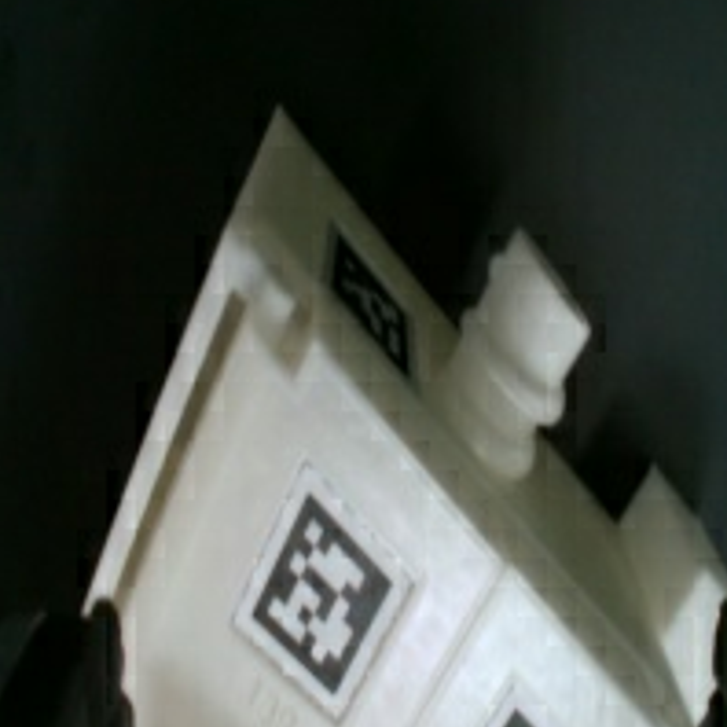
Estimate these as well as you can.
<question>Not the pixel distance, the real one: how far is the spot at (211, 306) from the spot at (78, 409)? Measure in metres. Leave out the unit.</question>
<answer>0.089</answer>
<question>How much deeper does the spot at (42, 596) sit in the image than the spot at (302, 475)? Measure in metres. Leave out the unit.</question>
<answer>0.078</answer>
<question>Which is farther from the spot the photo was taken from, the spot at (380, 556) or the spot at (78, 409)?</question>
<answer>spot at (78, 409)</answer>
<question>delta depth the spot at (200, 214) vs the spot at (284, 464)? Measure in metres. Leave out the unit.</question>
<answer>0.049</answer>
<question>Can you tell if the spot at (211, 306) is more than 0.2 m away from the camera?</question>
<answer>No.</answer>
<question>Give me the direct distance from the spot at (284, 464) to the spot at (302, 475). Measure in metres. Leave out the unit.</question>
<answer>0.004</answer>
